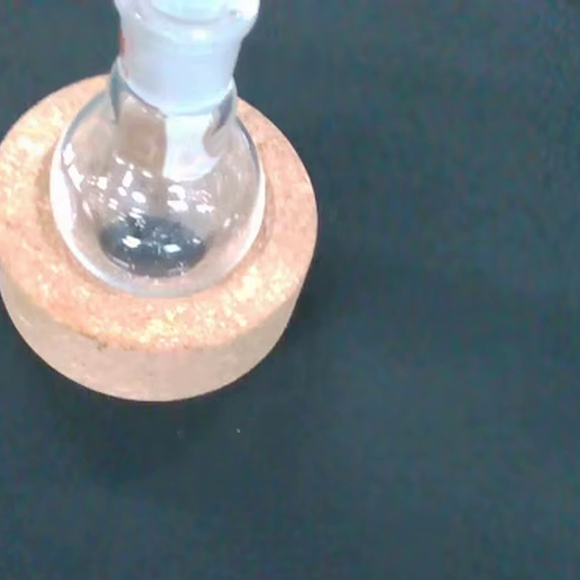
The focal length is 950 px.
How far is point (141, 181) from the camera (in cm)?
20.6
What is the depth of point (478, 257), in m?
0.270
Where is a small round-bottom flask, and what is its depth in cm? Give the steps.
Location: (159, 179)
Edge pixels: (57, 148), (254, 148)
Span in pixels = 254 - 57 = 197 px
Real span: about 4.5 cm
Distance = focal length * real span / span in pixels = 950 * 4.5 / 197 = 21.7 cm
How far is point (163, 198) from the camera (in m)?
0.209
